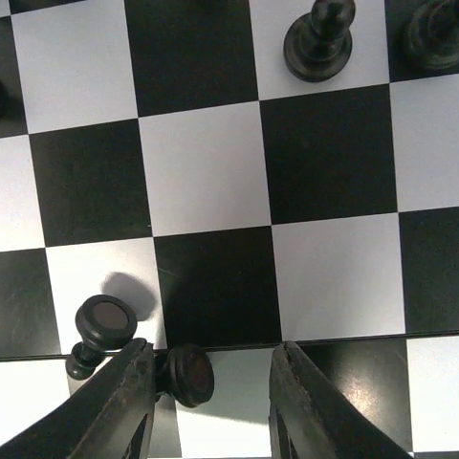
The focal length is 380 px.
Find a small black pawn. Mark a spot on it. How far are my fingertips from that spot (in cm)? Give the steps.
Where the fingertips would meet: pixel (217, 355), depth ≈ 9.6 cm
Small black pawn: pixel (319, 38), depth ≈ 7.6 cm
Forward = object depth - fingertip depth = 7.6 - 9.6 = -2.0 cm
Right of the fingertips ≈ 2.1 cm
Down from the fingertips ≈ -7.1 cm
Total distance = √(forward² + right² + down²) = √((-2.0)² + 2.1² + (-7.1)²) = 7.7 cm
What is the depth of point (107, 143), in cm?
10.0
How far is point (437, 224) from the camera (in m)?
0.09
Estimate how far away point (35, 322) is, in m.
0.11
